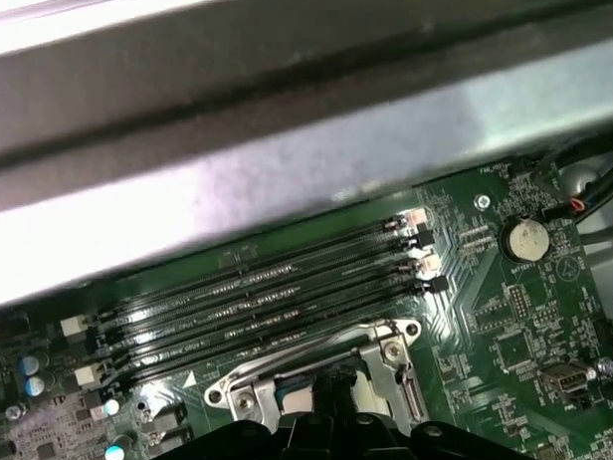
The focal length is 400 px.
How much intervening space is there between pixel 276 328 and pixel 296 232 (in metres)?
0.045

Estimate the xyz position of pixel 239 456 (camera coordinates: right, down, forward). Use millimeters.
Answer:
(-16, 53, 91)

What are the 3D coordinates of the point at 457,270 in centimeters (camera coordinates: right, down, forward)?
(7.3, 1.9, 18.9)

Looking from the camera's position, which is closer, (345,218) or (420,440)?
(420,440)

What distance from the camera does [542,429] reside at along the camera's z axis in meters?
0.186

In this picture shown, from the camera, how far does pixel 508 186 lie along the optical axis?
0.193m

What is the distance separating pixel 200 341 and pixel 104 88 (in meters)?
0.161

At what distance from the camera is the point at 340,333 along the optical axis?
17.9 centimetres

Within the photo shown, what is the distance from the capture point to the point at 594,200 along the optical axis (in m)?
0.205

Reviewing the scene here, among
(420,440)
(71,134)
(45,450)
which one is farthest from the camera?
(45,450)

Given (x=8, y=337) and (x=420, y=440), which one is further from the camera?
(x=8, y=337)

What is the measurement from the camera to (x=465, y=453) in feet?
0.293

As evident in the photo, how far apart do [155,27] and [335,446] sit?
97 millimetres

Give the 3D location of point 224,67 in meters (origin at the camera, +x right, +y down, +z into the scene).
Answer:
(-0.007, -0.013, 0.032)

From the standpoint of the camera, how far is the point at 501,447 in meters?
0.090

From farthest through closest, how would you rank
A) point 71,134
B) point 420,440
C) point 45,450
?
point 45,450, point 420,440, point 71,134

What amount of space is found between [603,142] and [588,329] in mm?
103

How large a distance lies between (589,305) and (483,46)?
0.209 meters

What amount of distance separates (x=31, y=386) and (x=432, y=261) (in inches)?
6.99

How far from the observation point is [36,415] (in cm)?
16.9

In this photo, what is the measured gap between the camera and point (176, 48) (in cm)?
3.2

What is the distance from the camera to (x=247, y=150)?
0.107ft

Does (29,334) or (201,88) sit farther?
(29,334)
